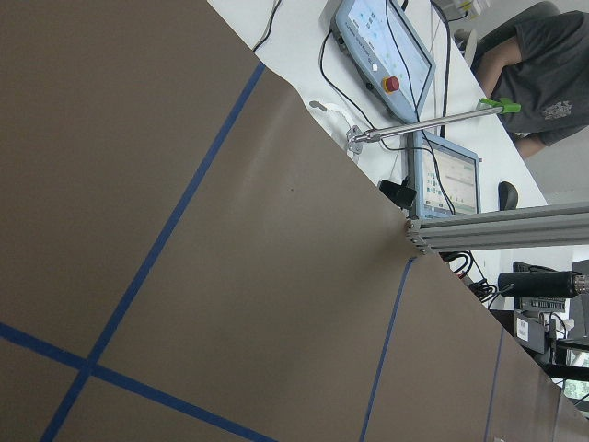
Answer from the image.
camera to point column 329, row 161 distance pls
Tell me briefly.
Its depth is about 61.5cm.

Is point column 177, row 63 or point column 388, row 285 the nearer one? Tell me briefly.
Closer: point column 177, row 63

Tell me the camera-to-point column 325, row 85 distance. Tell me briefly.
Close to 78.9cm.

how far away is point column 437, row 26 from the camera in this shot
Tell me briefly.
I'd estimate 112.2cm.

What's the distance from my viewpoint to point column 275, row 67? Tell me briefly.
Maybe 70.6cm.

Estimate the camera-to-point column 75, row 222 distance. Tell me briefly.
Maybe 37.5cm.

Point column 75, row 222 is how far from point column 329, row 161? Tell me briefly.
Best guess: 35.2cm.

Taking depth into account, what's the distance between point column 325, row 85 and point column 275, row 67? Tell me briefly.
They're about 12.0cm apart.

